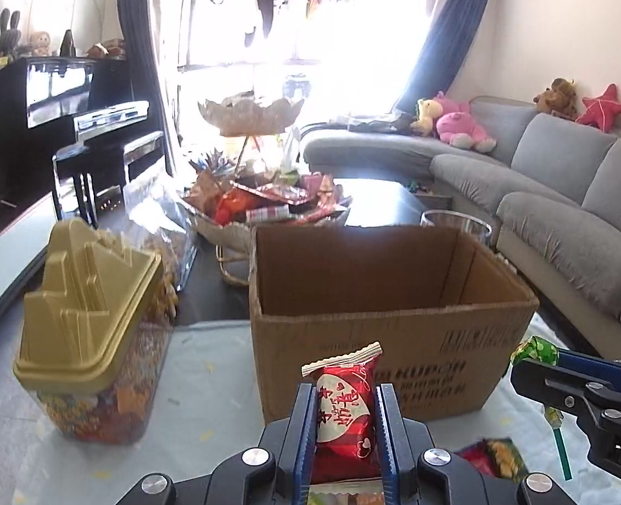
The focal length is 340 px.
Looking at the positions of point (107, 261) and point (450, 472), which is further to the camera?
point (107, 261)

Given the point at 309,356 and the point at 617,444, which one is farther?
the point at 309,356

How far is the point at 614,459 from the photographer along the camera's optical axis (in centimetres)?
5.5

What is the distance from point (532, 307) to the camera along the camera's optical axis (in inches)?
9.03

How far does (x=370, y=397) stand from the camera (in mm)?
108

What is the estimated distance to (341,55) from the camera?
3.438 m

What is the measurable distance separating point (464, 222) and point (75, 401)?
51.0 centimetres

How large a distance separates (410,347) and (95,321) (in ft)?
0.847

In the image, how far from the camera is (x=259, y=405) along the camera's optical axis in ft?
1.027

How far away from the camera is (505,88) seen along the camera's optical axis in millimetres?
2172

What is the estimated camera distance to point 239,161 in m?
0.664

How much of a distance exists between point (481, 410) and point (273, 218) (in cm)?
37.7

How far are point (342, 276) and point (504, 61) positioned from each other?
2854 millimetres

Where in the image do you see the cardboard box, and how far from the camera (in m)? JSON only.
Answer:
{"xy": [393, 374], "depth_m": 0.242}

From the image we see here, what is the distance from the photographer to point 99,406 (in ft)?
0.771

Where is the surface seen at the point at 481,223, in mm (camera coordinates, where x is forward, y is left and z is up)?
(424, -234, 47)

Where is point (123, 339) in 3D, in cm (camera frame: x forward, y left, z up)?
(25.9, 16.8, -7.0)

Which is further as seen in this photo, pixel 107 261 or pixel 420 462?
pixel 107 261
